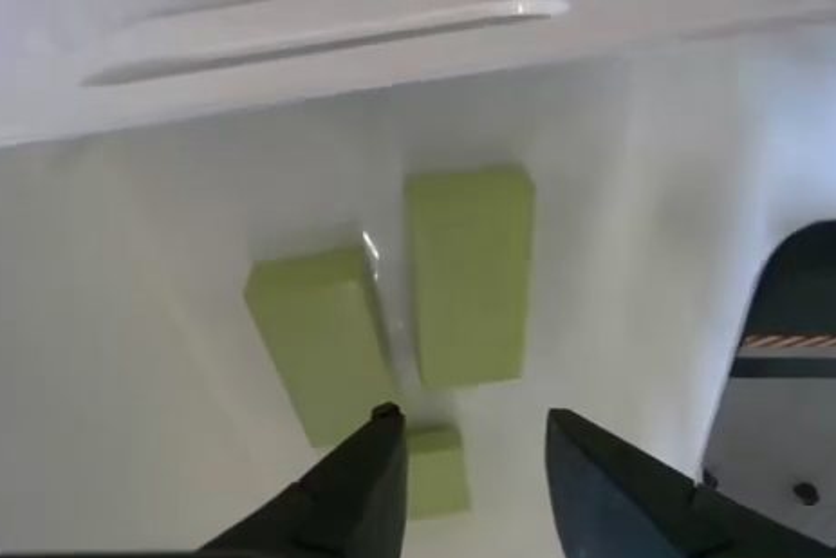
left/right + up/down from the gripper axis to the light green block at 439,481 left 0.6 cm; down 6.3 cm
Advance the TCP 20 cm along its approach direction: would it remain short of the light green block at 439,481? nope
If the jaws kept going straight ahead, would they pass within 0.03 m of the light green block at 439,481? nope
